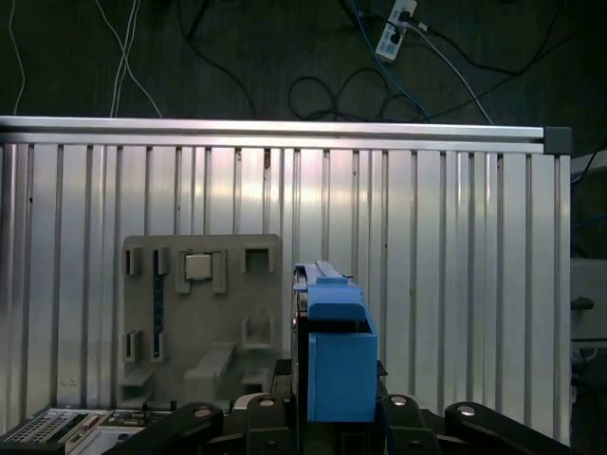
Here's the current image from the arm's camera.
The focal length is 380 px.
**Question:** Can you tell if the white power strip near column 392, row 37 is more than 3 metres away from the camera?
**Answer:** no

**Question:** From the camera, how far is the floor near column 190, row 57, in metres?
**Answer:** approximately 1.35 metres

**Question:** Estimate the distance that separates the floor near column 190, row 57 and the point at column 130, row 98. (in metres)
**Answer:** approximately 0.26 metres

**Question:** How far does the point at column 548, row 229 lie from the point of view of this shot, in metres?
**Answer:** approximately 0.51 metres

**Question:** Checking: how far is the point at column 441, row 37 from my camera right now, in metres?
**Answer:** approximately 1.37 metres

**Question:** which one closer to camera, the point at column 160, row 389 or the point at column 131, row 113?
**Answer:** the point at column 160, row 389

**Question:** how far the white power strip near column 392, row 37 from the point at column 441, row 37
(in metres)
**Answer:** approximately 0.19 metres

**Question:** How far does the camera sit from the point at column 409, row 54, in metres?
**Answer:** approximately 1.37 metres

